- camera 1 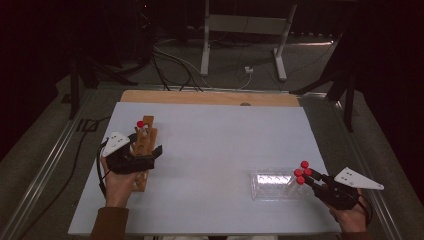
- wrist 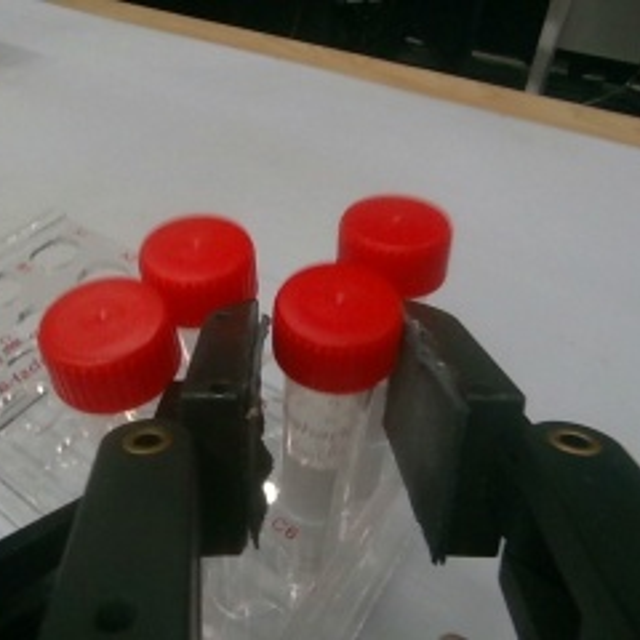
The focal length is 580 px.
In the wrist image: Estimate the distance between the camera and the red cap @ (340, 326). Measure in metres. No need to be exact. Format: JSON {"answer_m": 0.08}
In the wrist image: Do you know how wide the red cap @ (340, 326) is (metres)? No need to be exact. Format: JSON {"answer_m": 0.02}
